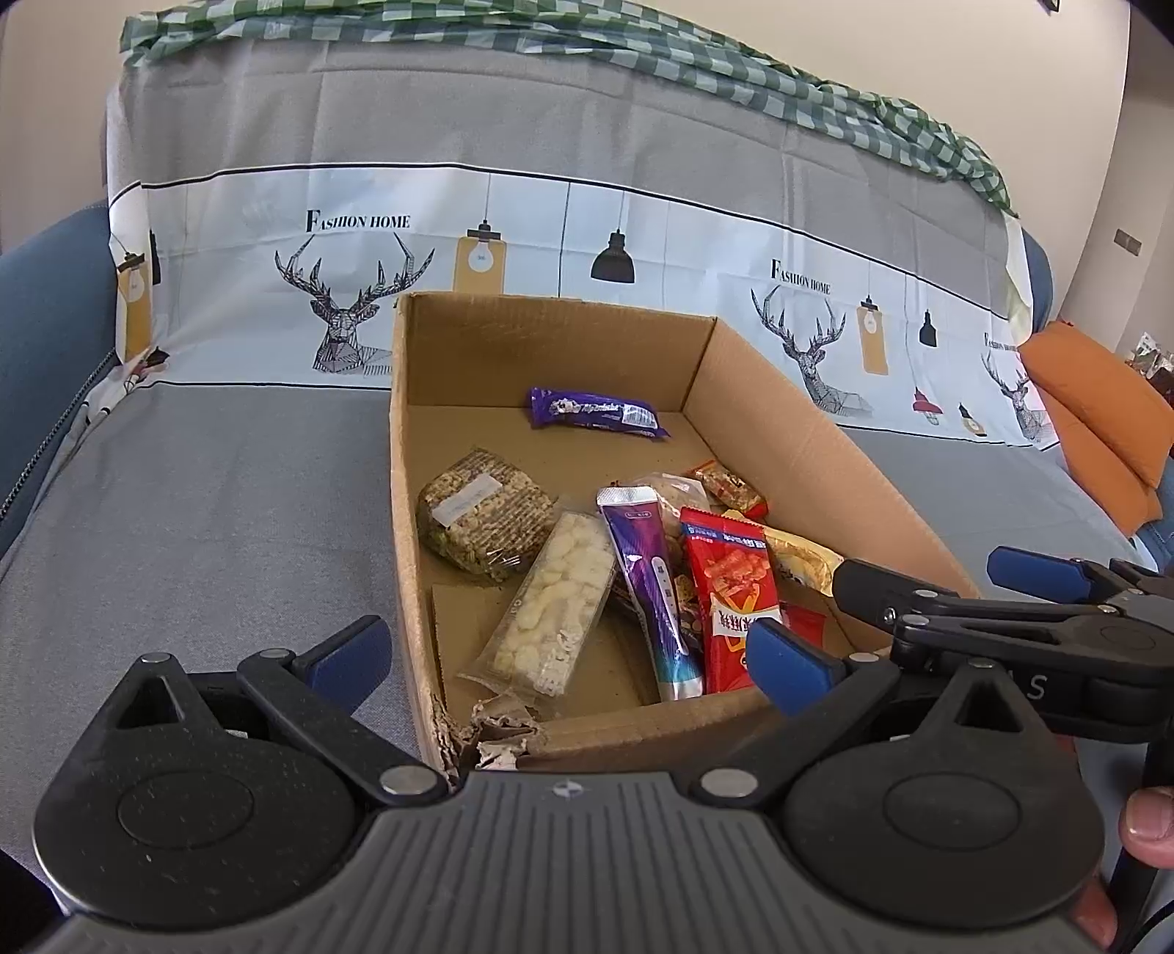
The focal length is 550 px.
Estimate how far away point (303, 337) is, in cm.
53.7
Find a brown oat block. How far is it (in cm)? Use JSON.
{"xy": [481, 514], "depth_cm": 32.9}
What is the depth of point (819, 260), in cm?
71.3
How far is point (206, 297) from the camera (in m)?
0.498
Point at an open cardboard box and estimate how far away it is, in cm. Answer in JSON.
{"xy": [777, 410], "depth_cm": 40.0}
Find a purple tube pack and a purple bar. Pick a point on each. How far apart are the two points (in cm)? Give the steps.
Purple tube pack: pixel (650, 587), depth ≈ 28.6 cm
Purple bar: pixel (599, 412), depth ≈ 45.5 cm
Difference across the image ≈ 11.9 cm
Depth difference = 45.5 − 28.6 = 16.9 cm
Total distance = √(difference across the image² + depth difference²) = √(11.9² + 16.9²) = 20.7 cm
